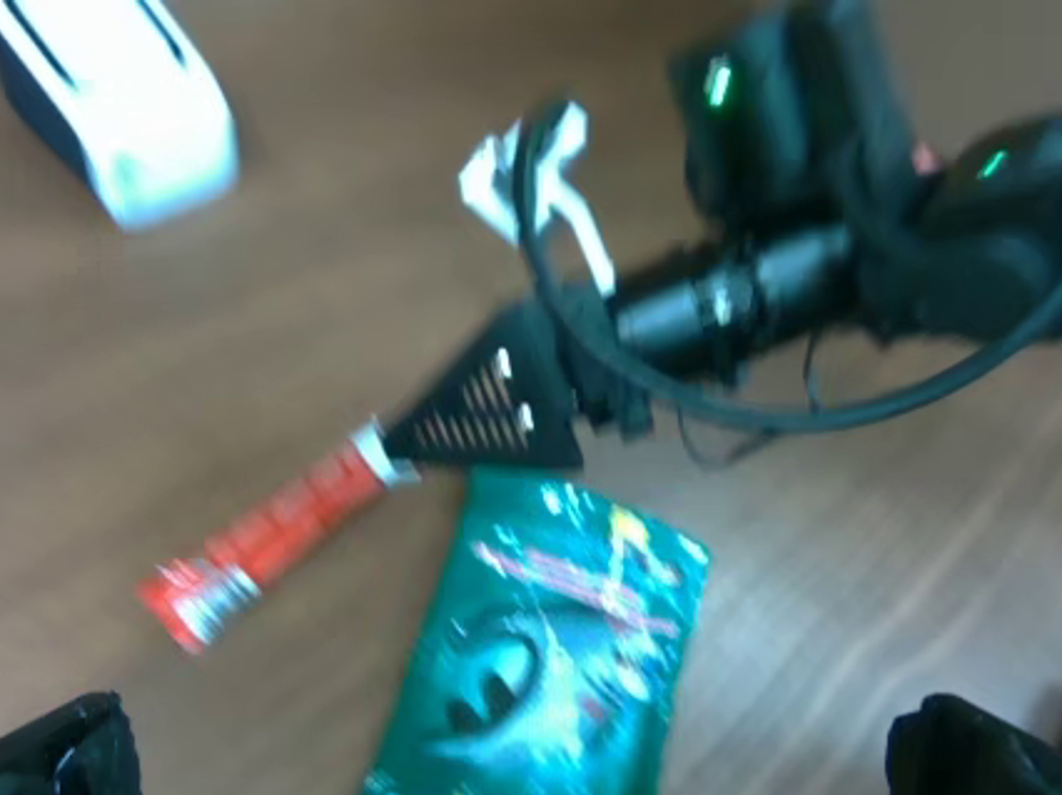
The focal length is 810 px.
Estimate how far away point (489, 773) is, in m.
0.352
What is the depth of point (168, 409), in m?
0.411
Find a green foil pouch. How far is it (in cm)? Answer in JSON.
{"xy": [509, 786], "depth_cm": 35.2}
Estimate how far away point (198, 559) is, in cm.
37.6
